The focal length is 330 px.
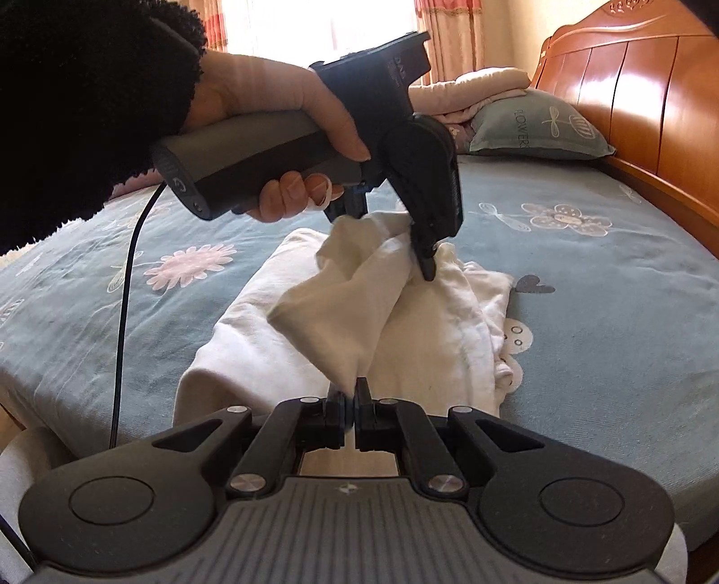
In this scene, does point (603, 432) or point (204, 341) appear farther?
point (204, 341)

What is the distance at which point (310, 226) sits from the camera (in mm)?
496

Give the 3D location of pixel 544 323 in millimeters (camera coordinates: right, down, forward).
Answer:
(168, 12, 252)

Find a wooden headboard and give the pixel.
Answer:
(629, 90)

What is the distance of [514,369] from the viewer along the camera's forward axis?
0.726ft

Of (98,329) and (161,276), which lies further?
(161,276)

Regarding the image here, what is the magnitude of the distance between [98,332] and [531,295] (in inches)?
19.00

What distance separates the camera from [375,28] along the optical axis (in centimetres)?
195.0

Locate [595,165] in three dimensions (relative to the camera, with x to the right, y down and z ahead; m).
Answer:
(0.750, -0.434, 0.737)

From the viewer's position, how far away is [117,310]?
0.358m

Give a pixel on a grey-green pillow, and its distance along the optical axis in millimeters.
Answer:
[535, 126], 715 millimeters

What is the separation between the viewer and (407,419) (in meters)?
0.084

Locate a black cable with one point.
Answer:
(126, 292)

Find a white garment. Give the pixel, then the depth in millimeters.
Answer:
[427, 351], 198 millimeters

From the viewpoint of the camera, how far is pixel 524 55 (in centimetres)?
155.6

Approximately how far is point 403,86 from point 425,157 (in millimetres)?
45

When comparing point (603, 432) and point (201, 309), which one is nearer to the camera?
point (603, 432)

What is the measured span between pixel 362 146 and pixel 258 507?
0.576 feet

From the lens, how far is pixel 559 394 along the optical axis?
0.194 meters

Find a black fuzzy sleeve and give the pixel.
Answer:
(81,112)

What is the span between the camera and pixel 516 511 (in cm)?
4.5

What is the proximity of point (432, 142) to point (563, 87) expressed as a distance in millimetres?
1358
